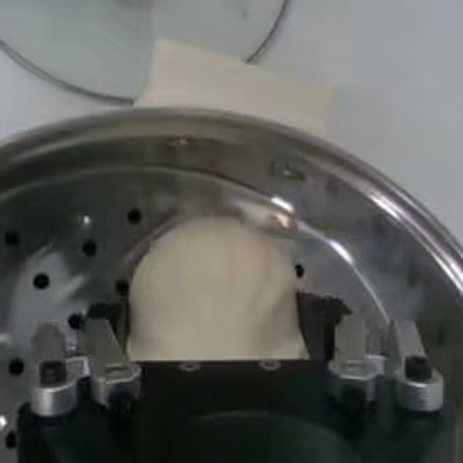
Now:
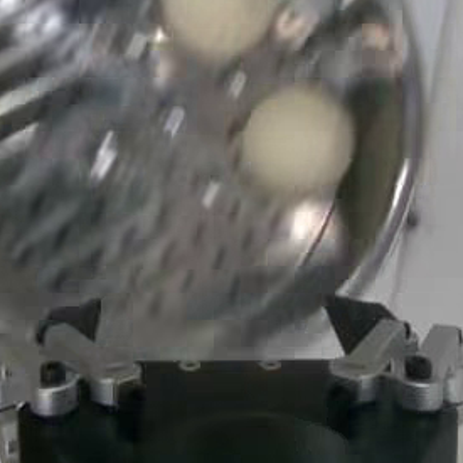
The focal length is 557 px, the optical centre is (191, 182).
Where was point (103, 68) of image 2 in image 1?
hidden
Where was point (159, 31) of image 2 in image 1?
hidden
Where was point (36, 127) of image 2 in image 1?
out of view
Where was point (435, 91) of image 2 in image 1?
out of view
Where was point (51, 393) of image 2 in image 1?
on the gripper
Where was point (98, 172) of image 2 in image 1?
out of view
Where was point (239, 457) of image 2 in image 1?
on the gripper
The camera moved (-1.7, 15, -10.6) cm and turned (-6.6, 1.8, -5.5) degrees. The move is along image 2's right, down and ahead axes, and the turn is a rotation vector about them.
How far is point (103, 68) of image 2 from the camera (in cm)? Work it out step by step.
Same point in image 1: hidden, so can't triangulate
Depth by eye: about 34.6 cm
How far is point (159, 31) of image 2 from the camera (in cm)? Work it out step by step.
Same point in image 1: hidden, so can't triangulate
Depth by eye: about 35.6 cm
